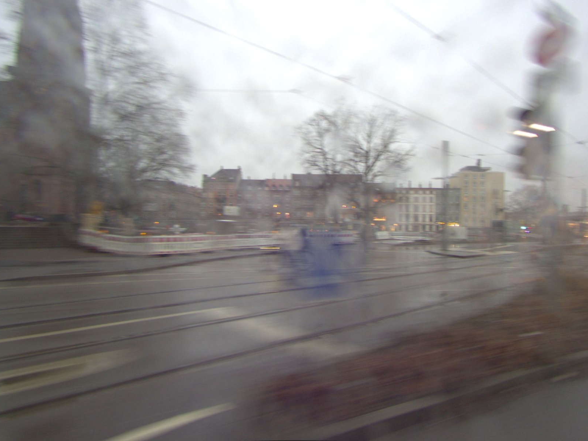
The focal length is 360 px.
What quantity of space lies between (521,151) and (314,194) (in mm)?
4392

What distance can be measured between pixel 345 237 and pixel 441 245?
77.3 feet

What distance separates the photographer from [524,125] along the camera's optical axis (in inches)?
221

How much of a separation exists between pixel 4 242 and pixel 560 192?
2562cm

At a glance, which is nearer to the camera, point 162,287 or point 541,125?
point 541,125

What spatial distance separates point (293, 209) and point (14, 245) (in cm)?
2379

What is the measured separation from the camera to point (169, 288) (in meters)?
20.3

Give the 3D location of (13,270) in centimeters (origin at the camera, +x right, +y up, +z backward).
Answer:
(-824, -141, -1071)

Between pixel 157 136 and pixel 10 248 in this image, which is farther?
pixel 157 136

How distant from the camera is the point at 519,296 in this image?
246 inches

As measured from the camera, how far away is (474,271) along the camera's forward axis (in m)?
4.32

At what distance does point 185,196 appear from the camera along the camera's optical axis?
2093cm

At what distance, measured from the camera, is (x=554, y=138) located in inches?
213

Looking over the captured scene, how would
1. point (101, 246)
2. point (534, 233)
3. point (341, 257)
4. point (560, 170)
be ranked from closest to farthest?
point (341, 257), point (560, 170), point (534, 233), point (101, 246)

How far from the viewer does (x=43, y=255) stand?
16.5 m

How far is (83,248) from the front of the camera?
830 inches

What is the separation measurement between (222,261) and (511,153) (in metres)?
20.5

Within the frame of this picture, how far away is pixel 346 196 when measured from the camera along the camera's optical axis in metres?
2.88

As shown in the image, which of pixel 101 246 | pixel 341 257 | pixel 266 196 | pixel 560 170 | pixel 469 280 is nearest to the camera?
pixel 341 257

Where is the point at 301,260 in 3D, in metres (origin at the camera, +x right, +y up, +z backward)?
(0.07, -0.33, -3.12)

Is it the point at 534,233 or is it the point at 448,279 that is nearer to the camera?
the point at 448,279

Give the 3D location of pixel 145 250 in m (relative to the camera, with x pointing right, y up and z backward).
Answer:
(-8.15, -1.60, -19.92)

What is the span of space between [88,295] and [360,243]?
73.9 ft
